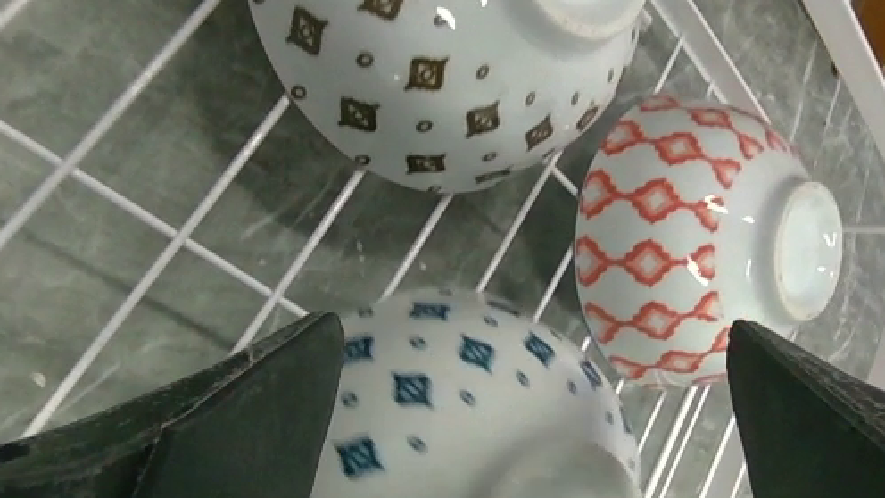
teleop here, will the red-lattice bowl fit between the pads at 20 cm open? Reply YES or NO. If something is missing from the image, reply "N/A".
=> YES
